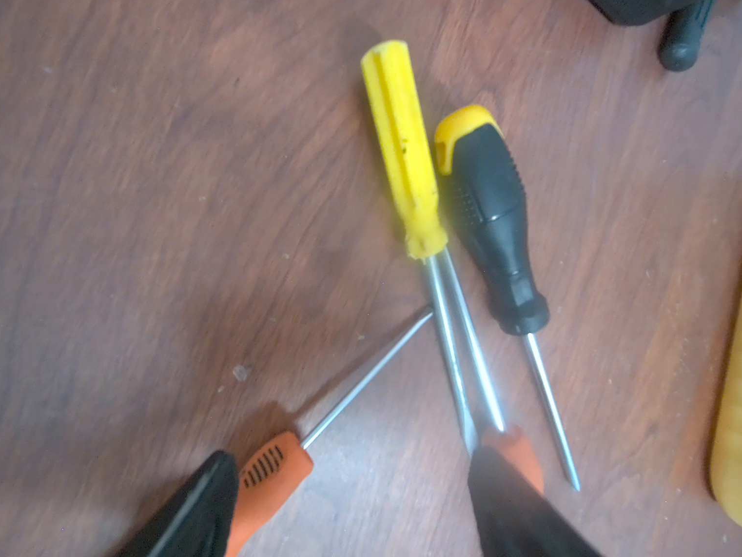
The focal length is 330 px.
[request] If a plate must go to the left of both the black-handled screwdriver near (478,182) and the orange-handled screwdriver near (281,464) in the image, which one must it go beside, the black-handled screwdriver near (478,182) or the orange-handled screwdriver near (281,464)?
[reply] the orange-handled screwdriver
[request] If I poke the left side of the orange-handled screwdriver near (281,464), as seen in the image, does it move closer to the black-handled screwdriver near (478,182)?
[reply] yes
